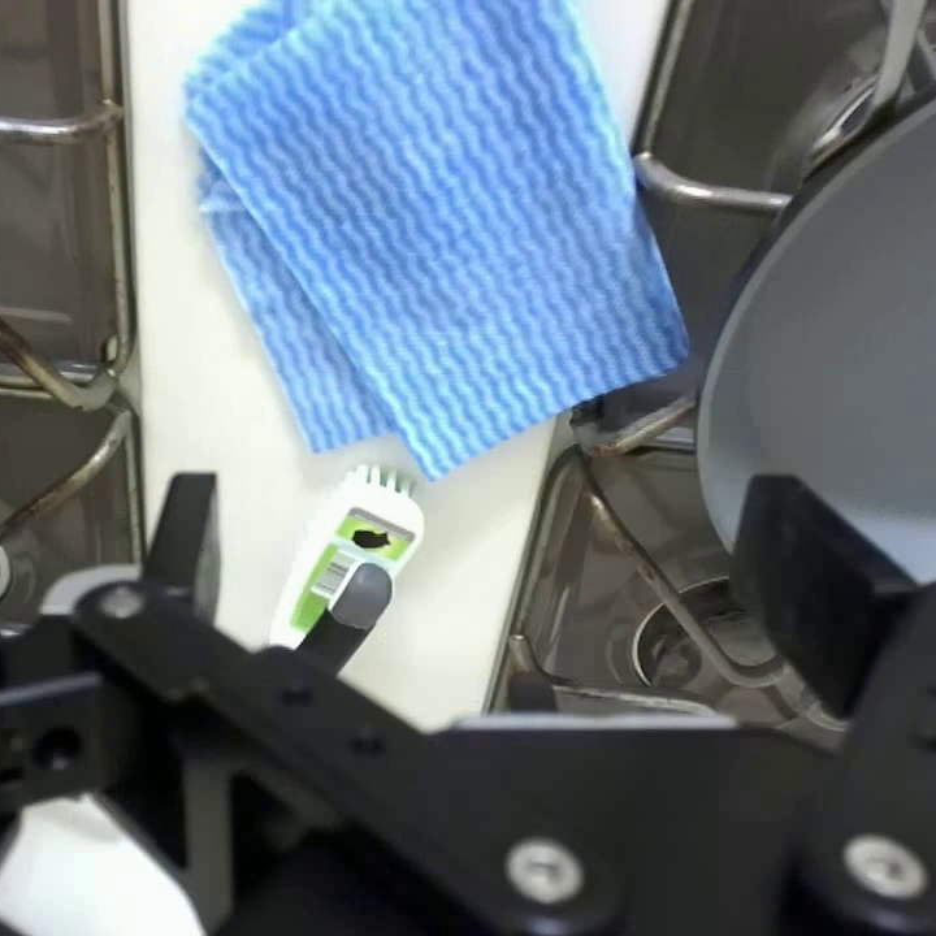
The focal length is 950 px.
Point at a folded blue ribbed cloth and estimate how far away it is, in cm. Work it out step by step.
Position in the image: (441, 222)
Edge pixels: (232, 281), (624, 142)
Apparent size = √((624 - 232)² + (281 - 142)²) = 416 px
Actual size ≈ 14.2 cm
Depth = focal length × actual size / apparent size = 950 × 14.2 / 416 = 32.4 cm
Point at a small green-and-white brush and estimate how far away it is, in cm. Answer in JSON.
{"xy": [345, 557], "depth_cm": 37.4}
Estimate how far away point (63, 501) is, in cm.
41.8
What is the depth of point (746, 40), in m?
0.298
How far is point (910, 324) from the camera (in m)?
0.341
